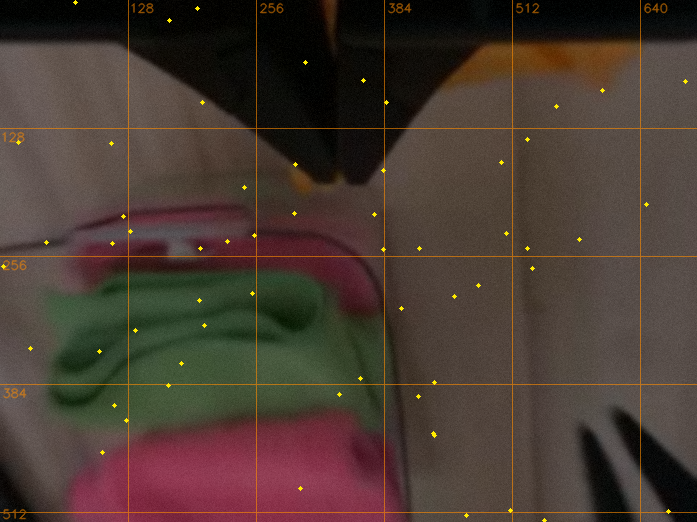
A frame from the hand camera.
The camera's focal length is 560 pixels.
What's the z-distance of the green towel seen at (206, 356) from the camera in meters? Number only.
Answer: 0.249
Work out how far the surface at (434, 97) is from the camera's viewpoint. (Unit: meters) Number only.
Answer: 0.277
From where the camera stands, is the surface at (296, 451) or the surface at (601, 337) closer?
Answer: surface at (296, 451)
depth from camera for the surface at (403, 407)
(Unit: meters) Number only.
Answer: 0.371
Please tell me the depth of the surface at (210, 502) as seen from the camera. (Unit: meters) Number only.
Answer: 0.277
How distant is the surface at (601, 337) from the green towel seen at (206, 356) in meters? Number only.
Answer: 0.228
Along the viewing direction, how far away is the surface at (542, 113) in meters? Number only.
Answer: 0.273
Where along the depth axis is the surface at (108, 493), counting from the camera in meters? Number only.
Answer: 0.282
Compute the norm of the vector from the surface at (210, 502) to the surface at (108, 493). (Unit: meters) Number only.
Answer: 0.052
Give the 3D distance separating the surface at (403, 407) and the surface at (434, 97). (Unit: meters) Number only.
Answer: 0.202
